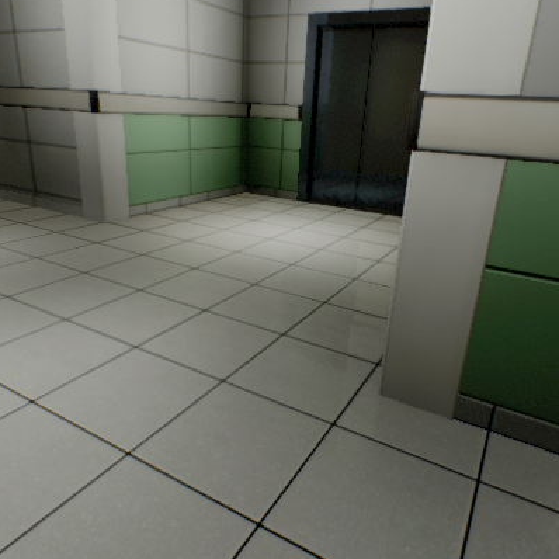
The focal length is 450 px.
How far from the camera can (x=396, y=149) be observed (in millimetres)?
5051

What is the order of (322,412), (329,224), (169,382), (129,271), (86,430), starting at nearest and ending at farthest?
(86,430) → (322,412) → (169,382) → (129,271) → (329,224)

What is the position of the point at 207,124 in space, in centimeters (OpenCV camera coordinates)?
(-83, -179, 517)

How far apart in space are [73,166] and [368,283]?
3015 millimetres

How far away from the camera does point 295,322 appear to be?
2429mm

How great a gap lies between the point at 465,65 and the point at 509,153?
302 millimetres

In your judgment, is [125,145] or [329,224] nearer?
[125,145]

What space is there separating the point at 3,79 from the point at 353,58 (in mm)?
3615

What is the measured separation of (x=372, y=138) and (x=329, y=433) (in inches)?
168

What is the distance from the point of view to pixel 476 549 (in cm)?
120

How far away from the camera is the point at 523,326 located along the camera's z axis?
1503 mm

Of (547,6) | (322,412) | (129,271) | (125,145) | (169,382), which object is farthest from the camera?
(125,145)

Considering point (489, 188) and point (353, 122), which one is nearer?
point (489, 188)

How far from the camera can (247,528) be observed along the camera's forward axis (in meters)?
1.23

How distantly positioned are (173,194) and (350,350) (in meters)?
3.41

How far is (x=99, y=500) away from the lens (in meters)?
1.30

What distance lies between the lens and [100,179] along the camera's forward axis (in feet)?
13.4

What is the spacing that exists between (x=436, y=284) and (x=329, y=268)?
5.62 ft

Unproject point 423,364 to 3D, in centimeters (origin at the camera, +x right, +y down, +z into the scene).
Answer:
(55, 32, 170)

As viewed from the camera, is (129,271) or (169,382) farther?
(129,271)

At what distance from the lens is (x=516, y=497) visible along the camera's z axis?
1363 millimetres

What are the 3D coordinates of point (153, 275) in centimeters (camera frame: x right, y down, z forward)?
(-82, -3, 298)

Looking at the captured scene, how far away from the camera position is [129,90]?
416cm
